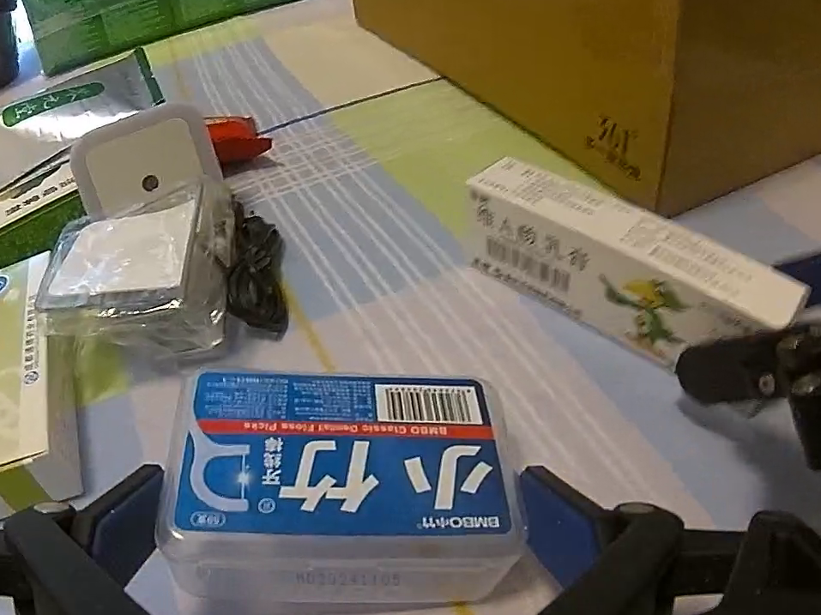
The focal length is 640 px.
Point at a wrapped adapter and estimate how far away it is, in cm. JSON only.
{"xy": [130, 271], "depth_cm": 22.5}
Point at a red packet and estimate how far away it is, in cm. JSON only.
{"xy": [238, 147], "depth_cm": 33.4}
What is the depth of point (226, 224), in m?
0.264
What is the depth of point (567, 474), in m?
0.178
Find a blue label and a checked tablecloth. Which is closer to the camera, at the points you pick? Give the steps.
Blue label: at (341, 468), depth ~ 13.9 cm
Checked tablecloth: at (409, 185), depth ~ 30.9 cm
Comparison: 13.9 < 30.9
Closer: blue label
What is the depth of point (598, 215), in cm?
20.4
